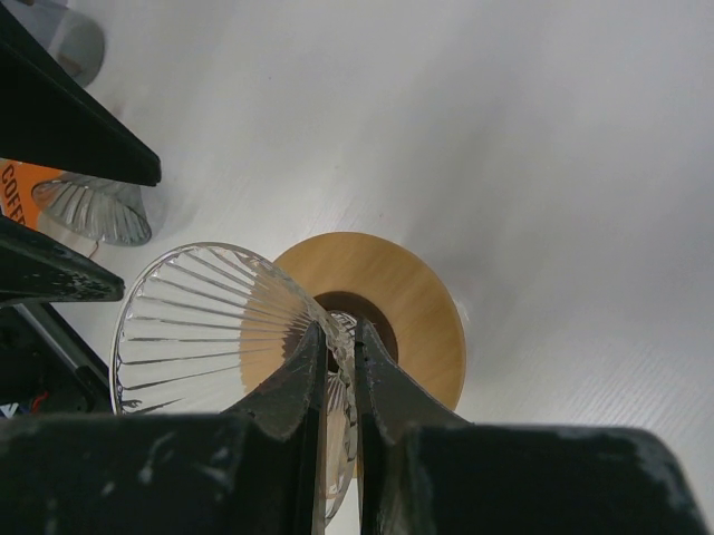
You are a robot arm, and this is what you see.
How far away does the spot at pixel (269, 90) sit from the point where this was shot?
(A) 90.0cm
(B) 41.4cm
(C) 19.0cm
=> B
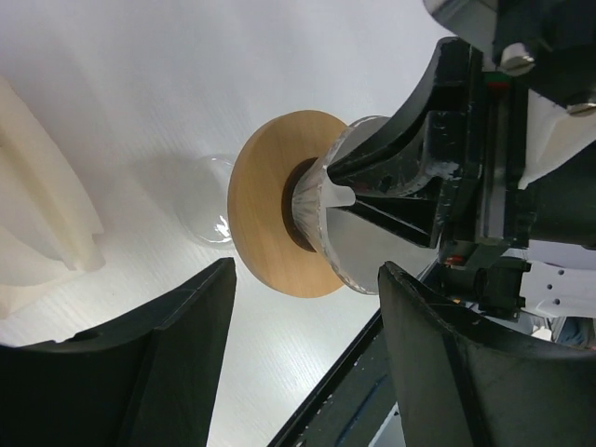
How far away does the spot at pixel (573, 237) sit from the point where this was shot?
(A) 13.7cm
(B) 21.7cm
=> A
